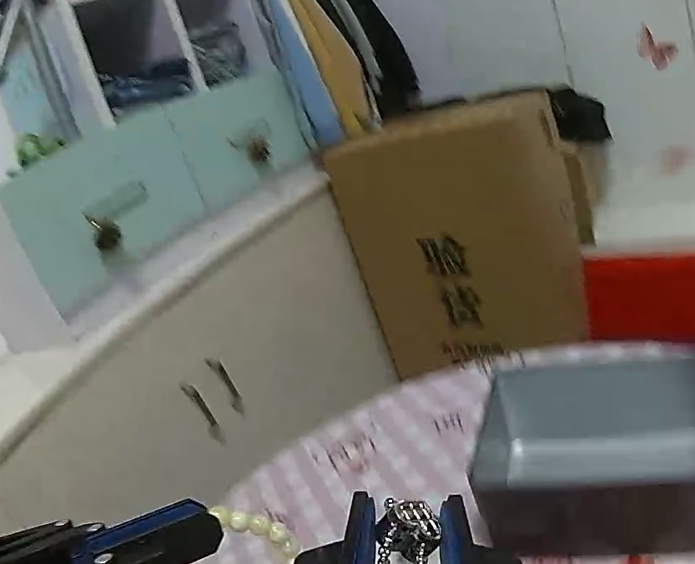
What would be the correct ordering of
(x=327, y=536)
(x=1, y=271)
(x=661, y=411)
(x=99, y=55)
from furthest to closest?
(x=99, y=55) → (x=1, y=271) → (x=327, y=536) → (x=661, y=411)

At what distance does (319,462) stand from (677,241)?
117.0 centimetres

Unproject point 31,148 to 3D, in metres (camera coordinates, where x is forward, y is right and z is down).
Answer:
(0.846, -0.614, -0.286)

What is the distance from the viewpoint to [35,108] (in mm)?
858

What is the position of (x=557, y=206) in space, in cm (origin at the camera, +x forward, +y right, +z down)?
(99.1, 42.3, -16.8)

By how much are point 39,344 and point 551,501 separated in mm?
910

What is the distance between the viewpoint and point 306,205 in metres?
1.07

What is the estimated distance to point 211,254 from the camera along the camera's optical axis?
88.3 cm

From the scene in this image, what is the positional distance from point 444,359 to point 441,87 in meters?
0.83

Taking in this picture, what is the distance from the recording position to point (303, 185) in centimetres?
114.7

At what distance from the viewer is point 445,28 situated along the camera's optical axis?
1388 millimetres

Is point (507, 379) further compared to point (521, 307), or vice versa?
point (521, 307)

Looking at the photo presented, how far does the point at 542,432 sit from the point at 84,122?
2.850 ft

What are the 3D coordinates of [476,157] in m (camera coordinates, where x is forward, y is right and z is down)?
(0.899, 0.227, -0.232)

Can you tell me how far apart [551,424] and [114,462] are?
24.33 inches

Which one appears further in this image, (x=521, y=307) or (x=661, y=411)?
(x=521, y=307)

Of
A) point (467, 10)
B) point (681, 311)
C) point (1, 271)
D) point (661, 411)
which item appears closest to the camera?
point (661, 411)

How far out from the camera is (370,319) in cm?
121.7

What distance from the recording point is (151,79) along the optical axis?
90.2 cm

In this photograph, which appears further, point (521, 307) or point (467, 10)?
point (467, 10)

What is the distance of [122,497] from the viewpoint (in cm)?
65.8

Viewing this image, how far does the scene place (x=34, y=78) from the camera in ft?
2.74

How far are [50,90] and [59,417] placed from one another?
549 millimetres
